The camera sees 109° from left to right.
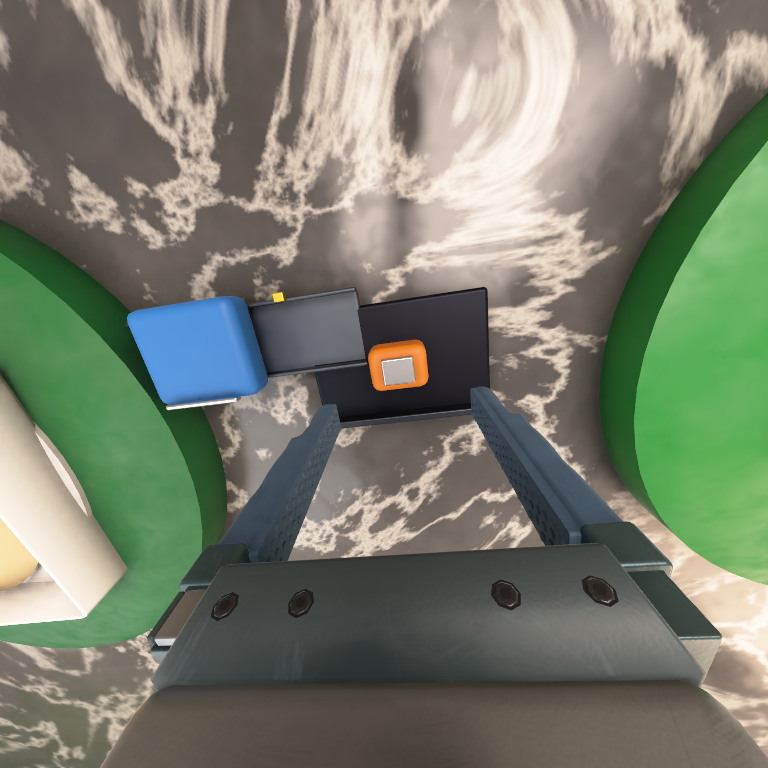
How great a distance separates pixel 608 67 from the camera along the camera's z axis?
0.662ft

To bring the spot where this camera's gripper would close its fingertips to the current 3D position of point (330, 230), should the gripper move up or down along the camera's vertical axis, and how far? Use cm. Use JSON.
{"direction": "up", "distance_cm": 15.5}

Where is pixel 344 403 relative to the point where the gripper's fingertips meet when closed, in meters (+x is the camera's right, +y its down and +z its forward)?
(-0.054, 0.006, 0.126)

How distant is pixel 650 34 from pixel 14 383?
1.924ft

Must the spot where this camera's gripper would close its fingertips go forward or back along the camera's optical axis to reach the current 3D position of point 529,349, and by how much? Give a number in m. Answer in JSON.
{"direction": "forward", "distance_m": 0.104}

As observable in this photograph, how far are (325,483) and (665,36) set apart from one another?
0.485 meters

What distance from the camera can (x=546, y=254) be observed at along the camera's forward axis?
9.59 inches

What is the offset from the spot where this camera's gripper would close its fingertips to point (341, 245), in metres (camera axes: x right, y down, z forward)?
(-0.051, -0.143, 0.084)

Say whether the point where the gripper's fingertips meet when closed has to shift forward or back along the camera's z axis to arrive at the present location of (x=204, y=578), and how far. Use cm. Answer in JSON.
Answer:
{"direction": "back", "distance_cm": 10.1}

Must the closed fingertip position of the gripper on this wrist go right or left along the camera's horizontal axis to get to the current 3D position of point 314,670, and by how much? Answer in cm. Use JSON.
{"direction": "left", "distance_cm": 2.2}

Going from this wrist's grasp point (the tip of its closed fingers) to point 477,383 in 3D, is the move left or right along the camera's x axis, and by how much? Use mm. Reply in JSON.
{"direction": "right", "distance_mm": 84}

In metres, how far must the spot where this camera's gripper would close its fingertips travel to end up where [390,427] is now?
0.145

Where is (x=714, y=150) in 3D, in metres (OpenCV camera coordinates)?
(0.258, -0.182, 0.212)

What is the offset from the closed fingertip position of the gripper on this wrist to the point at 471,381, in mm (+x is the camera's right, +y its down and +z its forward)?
(77, -18, 110)

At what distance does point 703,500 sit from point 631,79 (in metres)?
0.357

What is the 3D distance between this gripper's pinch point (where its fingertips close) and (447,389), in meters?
0.127

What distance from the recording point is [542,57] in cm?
20.2

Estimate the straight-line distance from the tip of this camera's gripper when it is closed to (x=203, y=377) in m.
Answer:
0.192

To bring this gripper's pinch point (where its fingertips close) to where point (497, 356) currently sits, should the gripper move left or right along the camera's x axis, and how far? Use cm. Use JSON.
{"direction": "right", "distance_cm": 10.3}

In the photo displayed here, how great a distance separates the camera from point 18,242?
0.803ft
